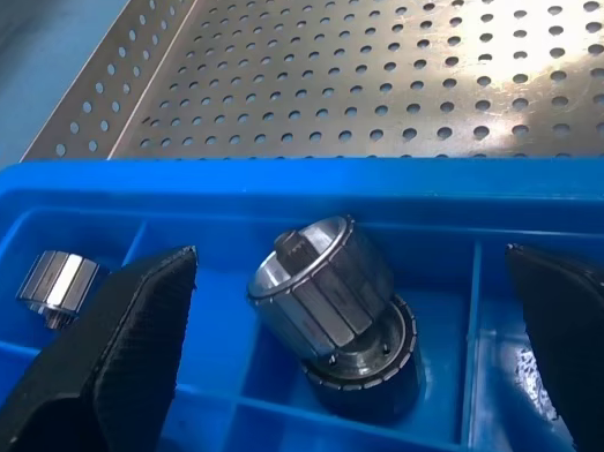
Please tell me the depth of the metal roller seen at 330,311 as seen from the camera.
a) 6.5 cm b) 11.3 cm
b)
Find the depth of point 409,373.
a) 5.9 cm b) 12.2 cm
b)
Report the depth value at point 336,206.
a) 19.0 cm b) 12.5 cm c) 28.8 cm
b)
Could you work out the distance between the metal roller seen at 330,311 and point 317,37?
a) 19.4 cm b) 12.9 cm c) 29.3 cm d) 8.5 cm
a)
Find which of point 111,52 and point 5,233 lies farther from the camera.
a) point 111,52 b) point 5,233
a)
